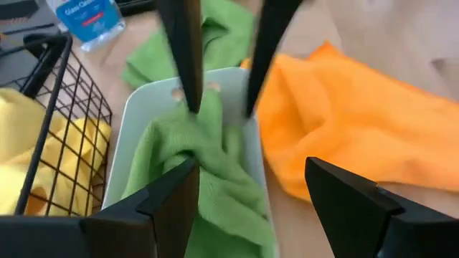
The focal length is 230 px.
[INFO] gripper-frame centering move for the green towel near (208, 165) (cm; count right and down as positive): (-2.9, 3.3)
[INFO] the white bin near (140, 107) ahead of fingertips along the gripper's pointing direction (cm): 15.8
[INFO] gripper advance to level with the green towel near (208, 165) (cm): 6.8
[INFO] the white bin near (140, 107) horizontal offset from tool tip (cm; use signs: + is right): -11.4
